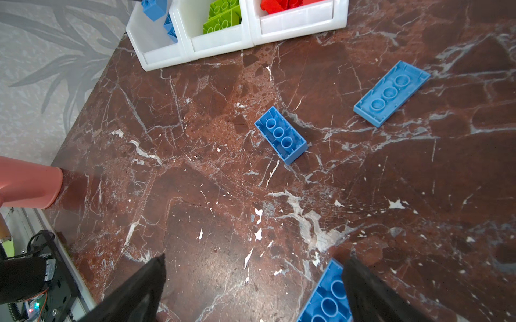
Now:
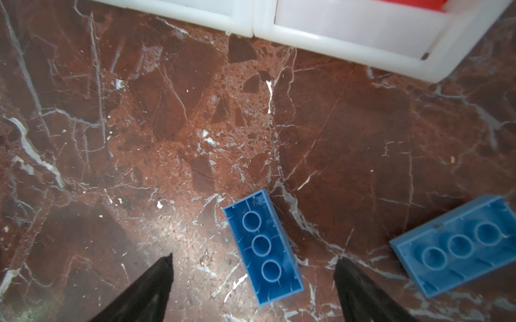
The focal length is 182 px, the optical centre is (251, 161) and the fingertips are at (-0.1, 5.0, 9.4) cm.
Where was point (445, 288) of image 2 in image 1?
[388, 115]
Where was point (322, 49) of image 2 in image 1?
[288, 35]
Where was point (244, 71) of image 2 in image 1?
[253, 68]
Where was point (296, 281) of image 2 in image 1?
[300, 140]
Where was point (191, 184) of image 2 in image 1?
[235, 131]
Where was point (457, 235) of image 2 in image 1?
[386, 88]
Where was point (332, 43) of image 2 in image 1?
[291, 31]
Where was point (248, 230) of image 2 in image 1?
[270, 128]
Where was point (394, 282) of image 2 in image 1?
[365, 133]
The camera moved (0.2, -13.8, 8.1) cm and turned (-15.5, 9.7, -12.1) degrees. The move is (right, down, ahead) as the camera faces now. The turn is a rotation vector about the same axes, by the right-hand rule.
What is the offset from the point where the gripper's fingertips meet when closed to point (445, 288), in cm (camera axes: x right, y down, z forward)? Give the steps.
In image 1: (388, 115)
Lens distortion: small
Corrected for the turn = (388, 115) rotated by (15.5, -9.7, 12.1) degrees = (365, 94)
Disparity in y = 94 - 288 = -194 px
Pixels from centre = 94 - 161 = -67 px
Depth = (focal length · move down - pixels from centre · move ahead) / disparity = (182 · (-13.8) - (-67) · 8.1) / (-194) = (-2511.6 - (-542.7)) / (-194) = -1968.9 / (-194) = 10.1 cm
Right of the camera ≈ 10.8 cm
Down from the camera ≈ 6.6 cm
Offset = (right, down, depth) - fingertips = (10.8, 6.6, 10.1) - (-0.1, 5.0, 9.4) = (10.9, 1.6, 0.7) cm
Between the fingers? no
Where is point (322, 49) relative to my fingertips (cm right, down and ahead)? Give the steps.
In image 1: (288, 35)
Lens distortion: small, but non-square pixels can throw off triangulation
Depth ≈ 11.8 cm
Right of the camera ≈ 4.6 cm
Down from the camera ≈ -6.9 cm
Offset = (right, down, depth) - fingertips = (4.6, -6.9, 11.8) - (-0.1, 5.0, 9.4) = (4.7, -11.9, 2.4) cm
Between the fingers? no
